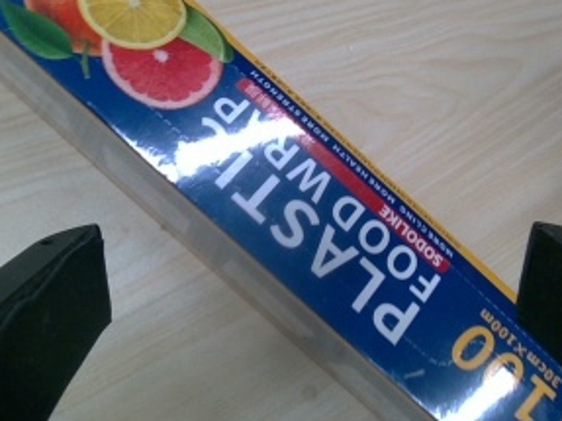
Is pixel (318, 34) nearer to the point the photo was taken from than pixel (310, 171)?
No
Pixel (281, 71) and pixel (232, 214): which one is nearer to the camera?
Pixel (232, 214)
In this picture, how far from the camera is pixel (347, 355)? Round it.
Approximately 13 cm
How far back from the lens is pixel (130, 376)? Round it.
Approximately 15 cm
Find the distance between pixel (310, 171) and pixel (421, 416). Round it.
Approximately 8 cm
